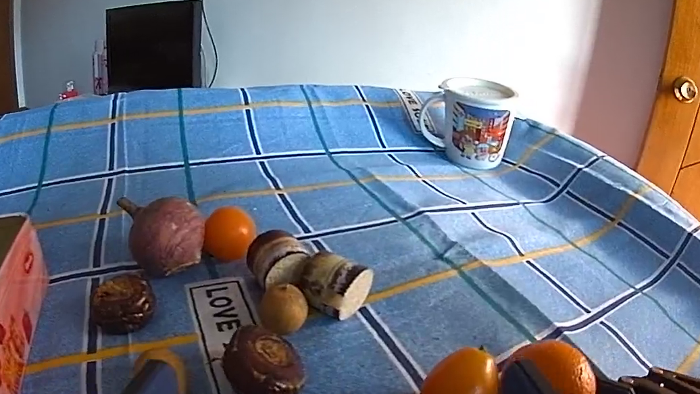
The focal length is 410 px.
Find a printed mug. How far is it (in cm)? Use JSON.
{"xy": [476, 123], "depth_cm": 44.4}
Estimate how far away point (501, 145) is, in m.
0.47
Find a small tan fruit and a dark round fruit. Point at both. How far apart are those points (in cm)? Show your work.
Small tan fruit: pixel (284, 308), depth ≈ 20.7 cm
Dark round fruit: pixel (263, 365), depth ≈ 16.4 cm
Gap across the image ≈ 1.8 cm
Depth gap = 20.7 − 16.4 = 4.3 cm
Straight-line distance = √(gap across the image² + depth gap²) = √(1.8² + 4.3²) = 4.7 cm
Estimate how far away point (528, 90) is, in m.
1.03
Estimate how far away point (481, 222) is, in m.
0.35
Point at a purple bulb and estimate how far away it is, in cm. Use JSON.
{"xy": [165, 234], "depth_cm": 22.1}
